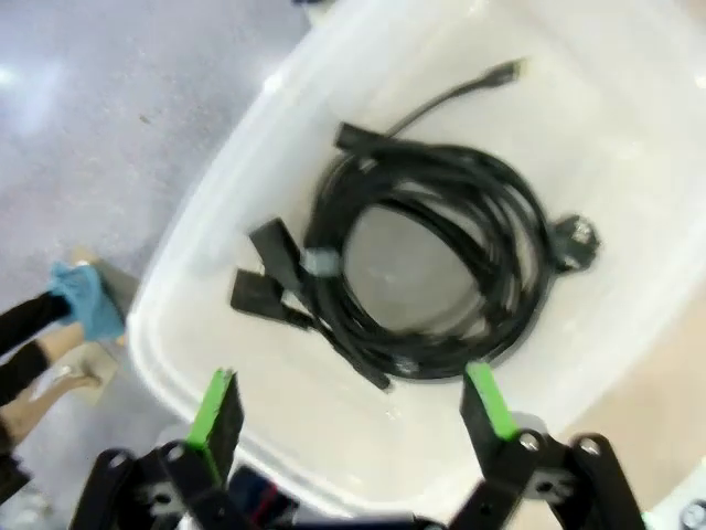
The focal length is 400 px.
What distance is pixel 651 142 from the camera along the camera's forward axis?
0.208 metres

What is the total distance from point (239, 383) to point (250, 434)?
36 mm

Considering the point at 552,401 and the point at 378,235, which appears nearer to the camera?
the point at 552,401

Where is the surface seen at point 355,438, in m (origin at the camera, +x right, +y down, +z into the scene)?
(0.003, 0.118, 0.267)

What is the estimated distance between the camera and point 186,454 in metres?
0.088

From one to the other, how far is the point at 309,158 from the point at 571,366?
0.197 metres

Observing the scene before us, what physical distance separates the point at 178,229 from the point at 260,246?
0.224 feet

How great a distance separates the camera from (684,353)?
0.278 meters

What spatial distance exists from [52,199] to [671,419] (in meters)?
1.880

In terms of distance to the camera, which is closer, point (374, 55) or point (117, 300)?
point (374, 55)

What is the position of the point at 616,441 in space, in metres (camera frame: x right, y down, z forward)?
(0.262, 0.167, 0.310)

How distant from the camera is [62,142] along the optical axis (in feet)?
3.952

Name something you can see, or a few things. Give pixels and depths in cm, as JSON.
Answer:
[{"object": "bundled coils", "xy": [429, 265], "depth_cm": 27.1}]

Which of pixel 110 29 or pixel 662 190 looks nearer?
pixel 662 190

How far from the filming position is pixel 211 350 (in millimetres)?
236

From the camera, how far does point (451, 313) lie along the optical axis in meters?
0.274

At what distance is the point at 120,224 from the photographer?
4.137 feet

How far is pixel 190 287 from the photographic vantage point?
0.704 ft
